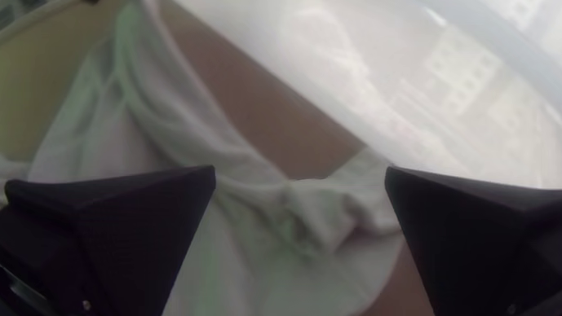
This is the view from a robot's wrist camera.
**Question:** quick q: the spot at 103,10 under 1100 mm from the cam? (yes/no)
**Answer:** Yes

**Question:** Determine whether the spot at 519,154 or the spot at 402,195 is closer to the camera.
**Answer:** The spot at 402,195 is closer to the camera.

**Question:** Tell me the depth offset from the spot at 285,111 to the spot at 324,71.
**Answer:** 258 mm behind.

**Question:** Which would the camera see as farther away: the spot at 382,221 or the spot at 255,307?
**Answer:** The spot at 382,221 is farther.

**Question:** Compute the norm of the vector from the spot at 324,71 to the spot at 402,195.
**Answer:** Straight line: 607 mm.

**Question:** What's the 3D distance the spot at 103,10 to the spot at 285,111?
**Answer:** Straight line: 466 mm.

